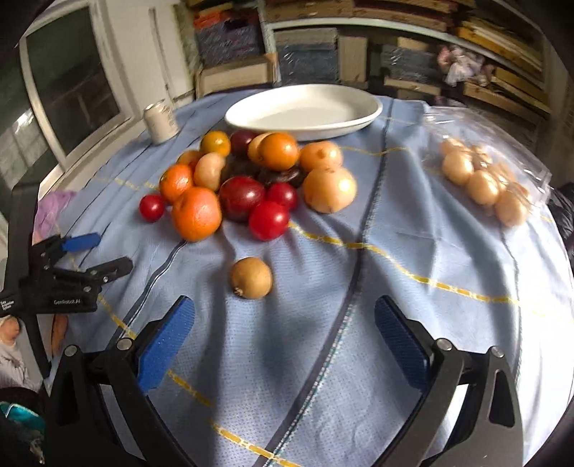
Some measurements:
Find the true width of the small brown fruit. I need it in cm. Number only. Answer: 3.2
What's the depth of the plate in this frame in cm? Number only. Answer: 36.3
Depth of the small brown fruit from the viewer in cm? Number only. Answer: 15.2
